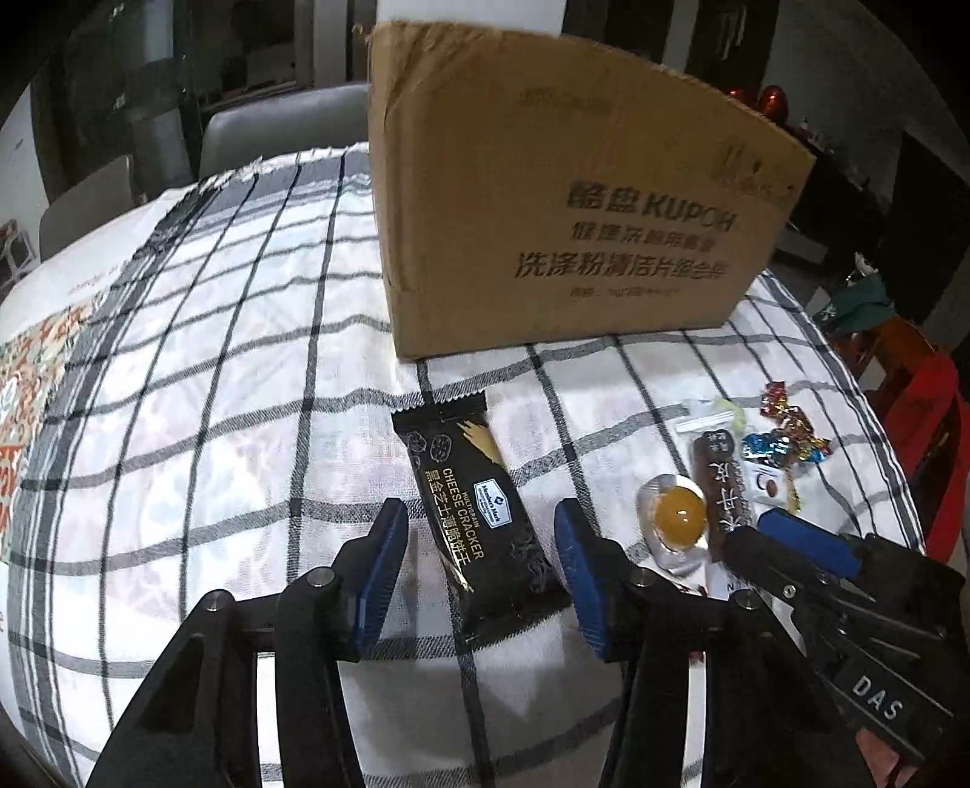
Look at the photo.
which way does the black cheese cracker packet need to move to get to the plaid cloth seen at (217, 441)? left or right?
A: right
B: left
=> B
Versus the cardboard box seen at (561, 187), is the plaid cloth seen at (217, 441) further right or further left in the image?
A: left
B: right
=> A
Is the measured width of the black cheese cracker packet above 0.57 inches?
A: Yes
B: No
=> A
